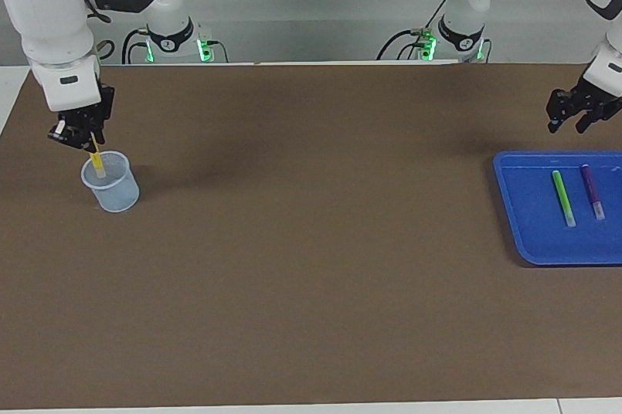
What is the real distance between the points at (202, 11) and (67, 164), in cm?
100.3
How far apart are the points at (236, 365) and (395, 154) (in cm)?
54.8
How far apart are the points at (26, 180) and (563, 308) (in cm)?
111.8
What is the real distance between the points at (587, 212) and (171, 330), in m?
0.864
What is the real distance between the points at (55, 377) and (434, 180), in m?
0.808
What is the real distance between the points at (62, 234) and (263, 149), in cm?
44.4
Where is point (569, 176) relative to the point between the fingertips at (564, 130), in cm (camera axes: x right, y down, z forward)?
6.3, 9.5, 10.3
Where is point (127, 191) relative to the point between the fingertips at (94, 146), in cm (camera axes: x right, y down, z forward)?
-1.1, 9.0, 16.6
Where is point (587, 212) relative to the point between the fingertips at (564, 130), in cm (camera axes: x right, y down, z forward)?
7.7, 16.8, 5.5
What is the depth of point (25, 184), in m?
1.016
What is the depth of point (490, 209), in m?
0.999
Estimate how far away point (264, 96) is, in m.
1.177
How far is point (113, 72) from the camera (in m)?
1.208
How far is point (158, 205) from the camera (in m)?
0.995
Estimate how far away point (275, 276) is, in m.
0.911
